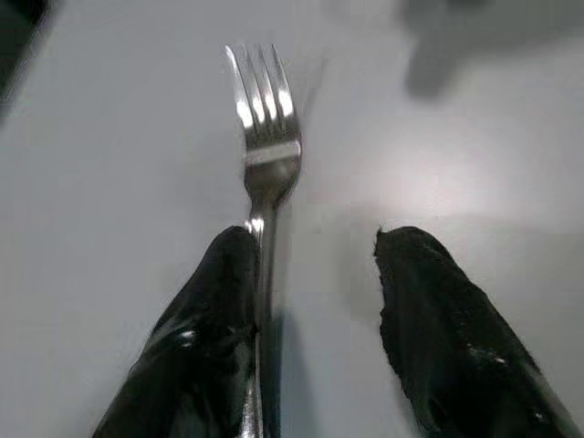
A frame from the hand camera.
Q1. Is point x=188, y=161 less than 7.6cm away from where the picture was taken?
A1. no

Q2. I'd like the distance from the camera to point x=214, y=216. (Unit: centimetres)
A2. 14.9cm

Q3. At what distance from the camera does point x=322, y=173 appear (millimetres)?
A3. 141mm

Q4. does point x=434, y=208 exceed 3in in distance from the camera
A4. yes

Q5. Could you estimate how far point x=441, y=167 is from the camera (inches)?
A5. 5.0in

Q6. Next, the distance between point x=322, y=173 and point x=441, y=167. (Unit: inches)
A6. 1.7in

